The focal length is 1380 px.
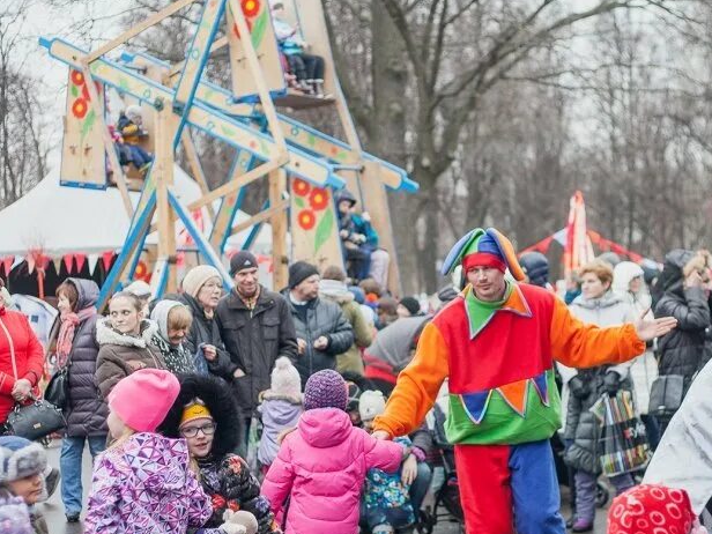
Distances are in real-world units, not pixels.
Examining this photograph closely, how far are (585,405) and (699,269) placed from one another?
64.1 inches

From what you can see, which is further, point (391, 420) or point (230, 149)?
point (230, 149)

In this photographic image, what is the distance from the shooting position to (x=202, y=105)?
1659 centimetres

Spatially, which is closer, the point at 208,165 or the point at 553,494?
the point at 553,494

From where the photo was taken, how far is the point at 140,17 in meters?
25.6

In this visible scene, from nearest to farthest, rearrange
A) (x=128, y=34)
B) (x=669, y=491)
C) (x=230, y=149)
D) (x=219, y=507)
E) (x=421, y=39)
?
(x=669, y=491), (x=219, y=507), (x=128, y=34), (x=421, y=39), (x=230, y=149)

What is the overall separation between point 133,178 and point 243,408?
8642mm

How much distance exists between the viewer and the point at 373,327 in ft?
39.9

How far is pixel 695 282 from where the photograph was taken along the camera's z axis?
9989 mm

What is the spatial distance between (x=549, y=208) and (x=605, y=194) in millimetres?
2826

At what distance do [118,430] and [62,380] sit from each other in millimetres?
4902

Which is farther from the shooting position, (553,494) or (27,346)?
(27,346)

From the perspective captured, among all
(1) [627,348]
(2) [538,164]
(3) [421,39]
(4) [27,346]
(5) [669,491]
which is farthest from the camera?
(2) [538,164]

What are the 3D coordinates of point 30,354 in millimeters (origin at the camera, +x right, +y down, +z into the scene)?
(-2184, 589, 9393)

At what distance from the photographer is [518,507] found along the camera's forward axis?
257 inches

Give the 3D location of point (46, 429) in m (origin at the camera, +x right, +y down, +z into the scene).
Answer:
(-1.94, 1.02, 8.76)

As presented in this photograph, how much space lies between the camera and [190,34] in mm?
27475

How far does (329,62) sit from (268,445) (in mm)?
8944

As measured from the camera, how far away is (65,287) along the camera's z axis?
34.3 ft

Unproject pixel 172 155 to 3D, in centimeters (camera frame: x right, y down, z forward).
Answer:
(-211, -129, 1615)

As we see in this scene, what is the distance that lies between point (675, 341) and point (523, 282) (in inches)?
137

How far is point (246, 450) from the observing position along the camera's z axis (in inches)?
407

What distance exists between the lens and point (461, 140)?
43.7 meters
